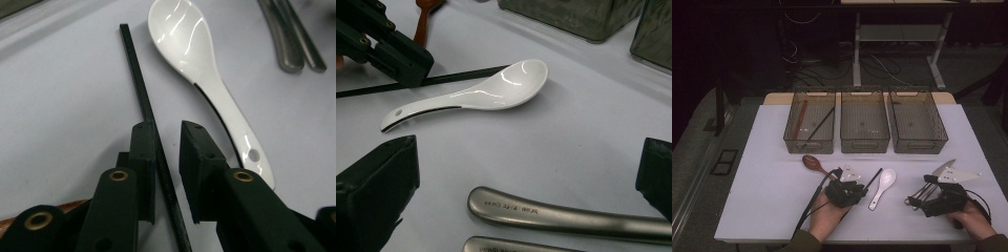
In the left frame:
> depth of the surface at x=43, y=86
approx. 12.2 cm
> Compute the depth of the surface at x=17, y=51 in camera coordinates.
approx. 13.0 cm
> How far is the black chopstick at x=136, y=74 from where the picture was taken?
approx. 13.7 cm
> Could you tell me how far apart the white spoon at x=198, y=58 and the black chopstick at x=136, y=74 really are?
approx. 4.0 cm
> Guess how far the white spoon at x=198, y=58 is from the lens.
approx. 14.5 cm
